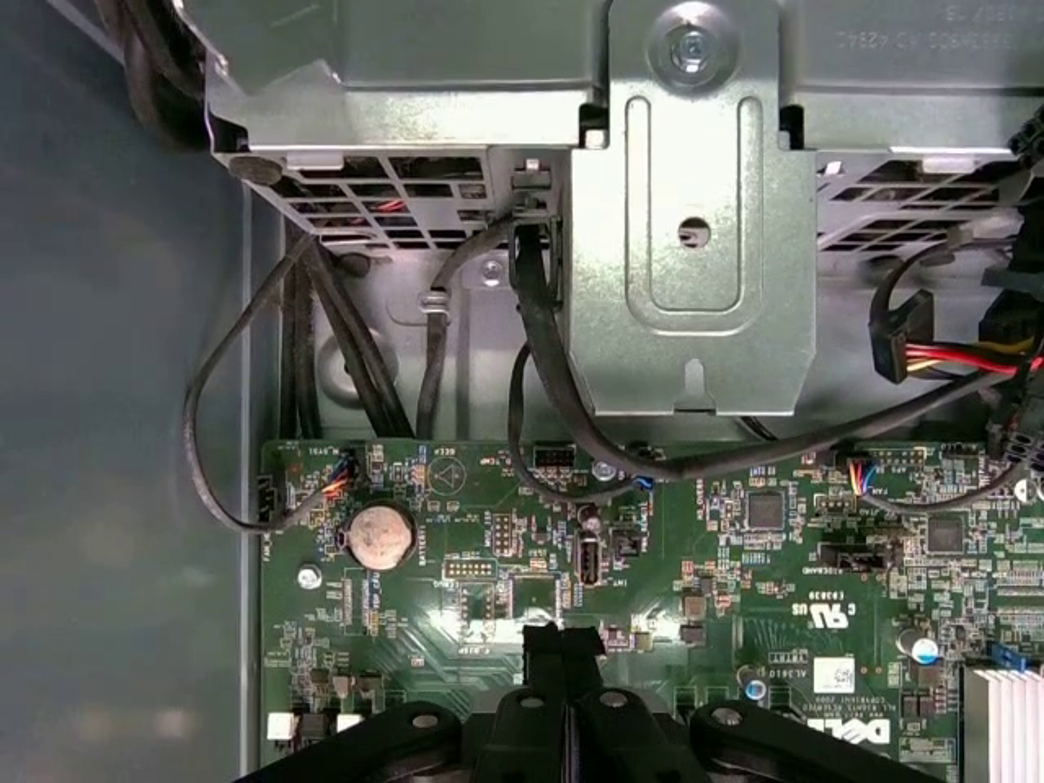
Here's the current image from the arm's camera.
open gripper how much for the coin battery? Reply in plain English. Something like 2.0 centimeters.
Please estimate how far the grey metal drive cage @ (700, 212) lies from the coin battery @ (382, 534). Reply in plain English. roughly 13.4 centimeters
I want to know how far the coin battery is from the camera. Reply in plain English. Looks like 20.1 centimeters.
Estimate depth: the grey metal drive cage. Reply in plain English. 12.5 centimeters or so.
